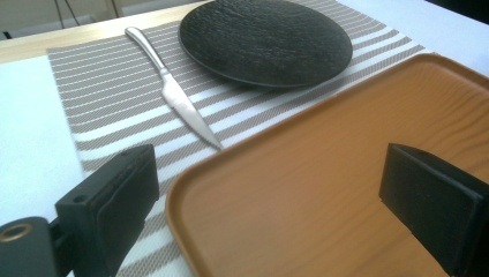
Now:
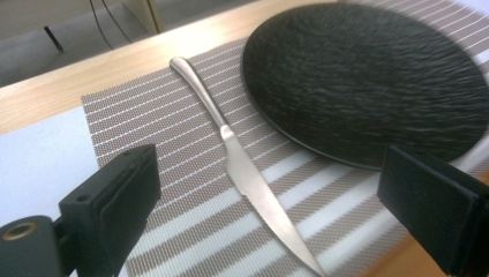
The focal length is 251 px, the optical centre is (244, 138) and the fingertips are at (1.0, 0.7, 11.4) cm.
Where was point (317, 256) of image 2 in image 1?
[221, 141]
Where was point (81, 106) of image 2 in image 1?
[46, 55]
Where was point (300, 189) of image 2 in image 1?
[216, 106]
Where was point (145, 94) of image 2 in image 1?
[103, 50]
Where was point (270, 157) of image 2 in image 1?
[197, 88]
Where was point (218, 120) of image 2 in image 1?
[159, 66]
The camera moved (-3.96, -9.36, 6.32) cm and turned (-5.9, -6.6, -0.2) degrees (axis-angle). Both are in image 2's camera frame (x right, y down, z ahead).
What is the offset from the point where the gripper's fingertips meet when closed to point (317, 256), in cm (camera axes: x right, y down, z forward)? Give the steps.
Same point in image 1: (221, 141)
Lens distortion: small
Without the rotation = (221, 141) rotated by (5.9, 6.6, 0.2) degrees = (250, 115)
Shift in y = 115 - 256 = -141 px
Pixels from centre = 115 - 138 = -23 px
Depth = (focal length * move down - pixels from centre * move ahead) / shift = (251 * (-9.36) - (-23) * 6.32) / (-141) = (-2349.36 - (-145.36)) / (-141) = -2204 / (-141) = 15.6 cm
Right of the camera = (x - centre x) * depth / focal length = (317 - 244) * 15.6 / 251 = 4.5 cm
Down from the camera = (y - centre y) * depth / focal length = (256 - 138) * 15.6 / 251 = 7.3 cm
Offset = (right, down, depth) - fingertips = (4.5, 7.3, 15.6) - (1.0, 0.7, 11.4) = (3.5, 6.6, 4.2) cm
Would the fingertips close on that exact spot? no
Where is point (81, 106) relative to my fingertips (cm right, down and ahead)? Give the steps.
Same point in image 1: (46, 55)
Lens distortion: small
Without the rotation = (46, 55) rotated by (5.9, 6.6, 0.2) degrees = (83, 33)
Shift in y = 33 - 106 = -73 px
Pixels from centre = 33 - 138 = -105 px
Depth = (focal length * move down - pixels from centre * move ahead) / shift = (251 * (-9.36) - (-105) * 6.32) / (-73) = (-2349.36 - (-663.6)) / (-73) = -1685.76 / (-73) = 23.1 cm
Right of the camera = (x - centre x) * depth / focal length = (81 - 244) * 23.1 / 251 = -15.0 cm
Down from the camera = (y - centre y) * depth / focal length = (106 - 138) * 23.1 / 251 = -2.9 cm
Offset = (right, down, depth) - fingertips = (-15.0, -2.9, 23.1) - (1.0, 0.7, 11.4) = (-16.0, -3.6, 11.7) cm
Would the fingertips close on that exact spot? no
